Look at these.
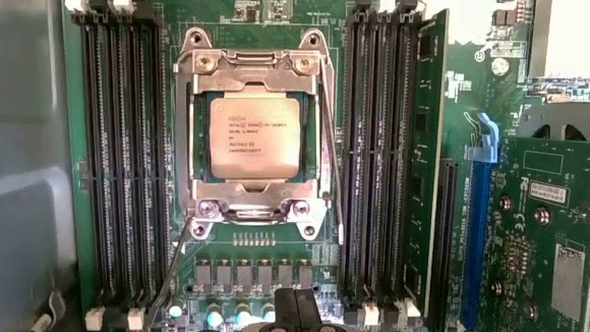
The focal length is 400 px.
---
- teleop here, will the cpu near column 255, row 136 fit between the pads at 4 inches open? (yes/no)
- Yes
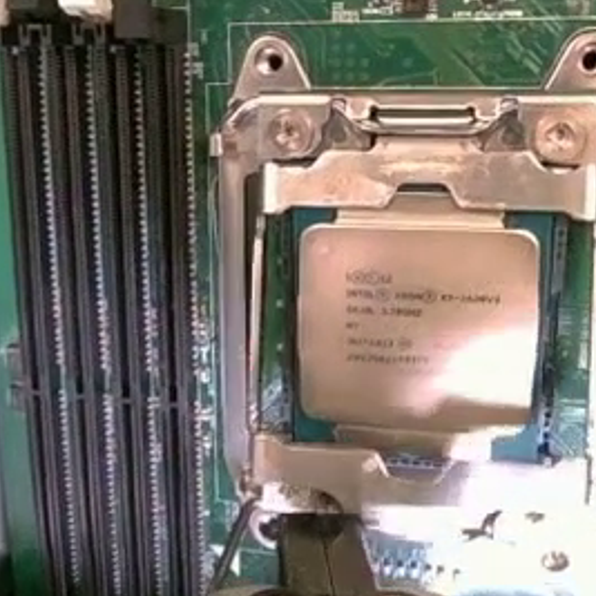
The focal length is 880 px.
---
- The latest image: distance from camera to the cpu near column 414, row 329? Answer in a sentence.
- It's about 6.3 inches away.
